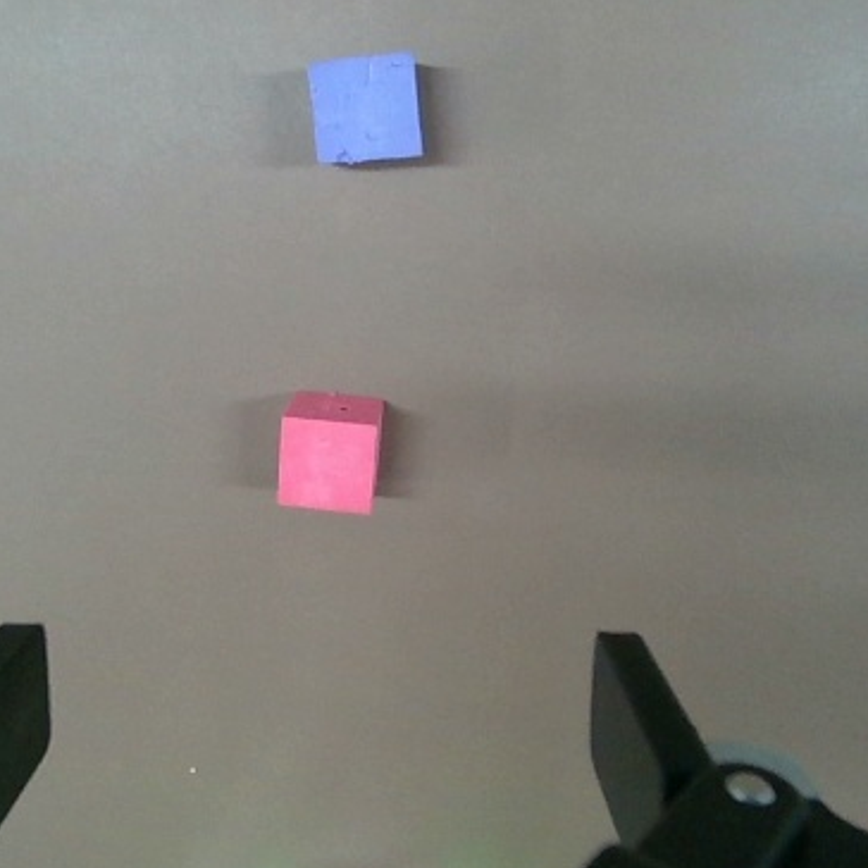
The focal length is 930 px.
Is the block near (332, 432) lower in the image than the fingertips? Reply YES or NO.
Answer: NO.
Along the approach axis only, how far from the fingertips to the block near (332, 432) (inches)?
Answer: Close to 16.0 in.
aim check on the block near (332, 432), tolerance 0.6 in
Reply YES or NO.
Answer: NO
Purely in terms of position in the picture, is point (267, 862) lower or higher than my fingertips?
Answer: Point (267, 862) is lower in the picture.
